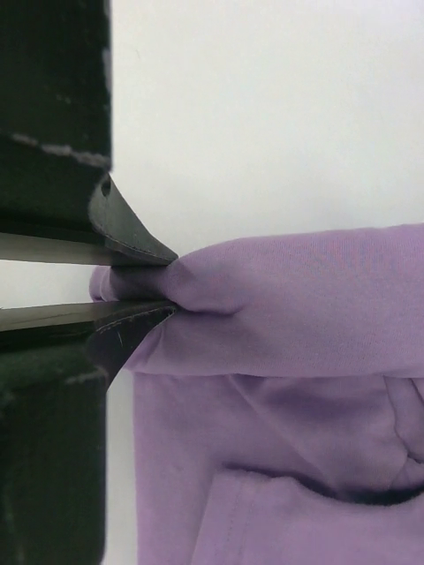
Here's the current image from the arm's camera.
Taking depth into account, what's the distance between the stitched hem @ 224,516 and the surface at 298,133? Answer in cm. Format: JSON {"answer_cm": 18.3}
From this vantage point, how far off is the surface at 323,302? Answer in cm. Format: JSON {"answer_cm": 11.5}
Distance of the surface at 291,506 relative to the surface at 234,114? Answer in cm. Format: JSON {"answer_cm": 18.6}
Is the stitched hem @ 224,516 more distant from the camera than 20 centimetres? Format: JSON {"answer": false}
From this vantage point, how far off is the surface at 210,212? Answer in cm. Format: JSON {"answer_cm": 17.6}
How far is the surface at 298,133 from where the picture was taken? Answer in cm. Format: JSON {"answer_cm": 17.4}
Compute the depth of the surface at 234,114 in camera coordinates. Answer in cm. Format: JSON {"answer_cm": 18.1}
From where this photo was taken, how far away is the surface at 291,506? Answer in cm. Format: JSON {"answer_cm": 14.0}
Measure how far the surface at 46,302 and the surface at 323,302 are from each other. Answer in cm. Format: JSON {"answer_cm": 14.4}
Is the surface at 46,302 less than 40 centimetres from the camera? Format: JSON {"answer": true}
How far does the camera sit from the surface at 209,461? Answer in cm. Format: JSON {"answer_cm": 15.4}
